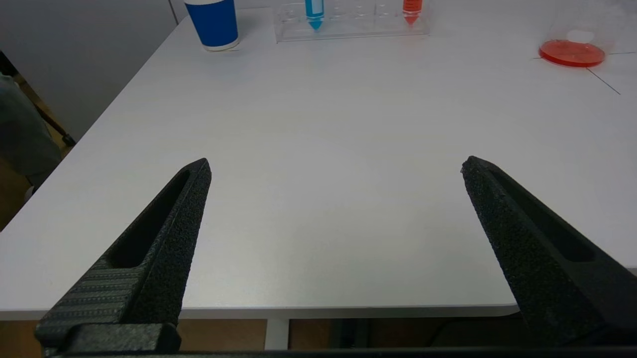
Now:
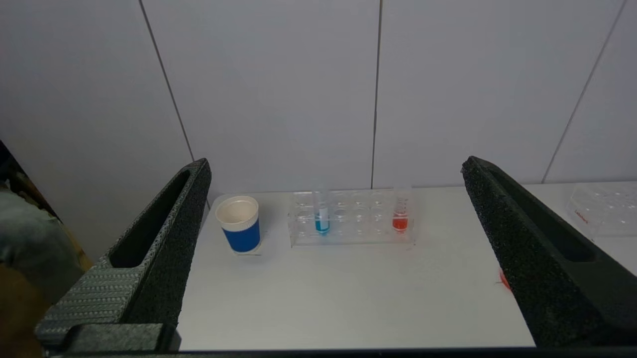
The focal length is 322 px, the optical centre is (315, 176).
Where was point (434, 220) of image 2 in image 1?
[454, 15]
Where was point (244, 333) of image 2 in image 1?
[215, 108]
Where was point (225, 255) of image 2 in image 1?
[194, 51]
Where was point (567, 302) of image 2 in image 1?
on the gripper
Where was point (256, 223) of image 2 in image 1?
[229, 0]
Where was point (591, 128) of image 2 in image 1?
out of view
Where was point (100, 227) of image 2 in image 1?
[57, 71]
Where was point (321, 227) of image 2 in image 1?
[313, 12]
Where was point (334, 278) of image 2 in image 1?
[329, 62]
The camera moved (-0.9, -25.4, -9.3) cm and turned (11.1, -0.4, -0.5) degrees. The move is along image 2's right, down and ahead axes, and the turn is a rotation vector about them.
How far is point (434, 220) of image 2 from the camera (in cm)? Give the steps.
In image 1: (454, 15)
Lens distortion: small
Without the rotation = (454, 15) rotated by (-11.1, 0.4, 0.5) degrees = (448, 88)
Disparity in y = 88 - 220 = -132 px
Pixels from centre = 88 - 176 = -88 px
Depth = (focal length * move down - pixels from centre * move ahead) / disparity = (322 * (-25.4) - (-88) * (-9.3)) / (-132) = (-8178.8 - 818.4) / (-132) = -8997.2 / (-132) = 68.2 cm
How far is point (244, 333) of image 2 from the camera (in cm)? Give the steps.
In image 1: (215, 108)
Lens distortion: small
Without the rotation = (215, 108) rotated by (-11.1, 0.4, 0.5) degrees = (220, 171)
Disparity in y = 171 - 333 = -162 px
Pixels from centre = 171 - 176 = -5 px
Depth = (focal length * move down - pixels from centre * move ahead) / disparity = (322 * (-25.4) - (-5) * (-9.3)) / (-162) = (-8178.8 - 46.5) / (-162) = -8225.3 / (-162) = 50.8 cm
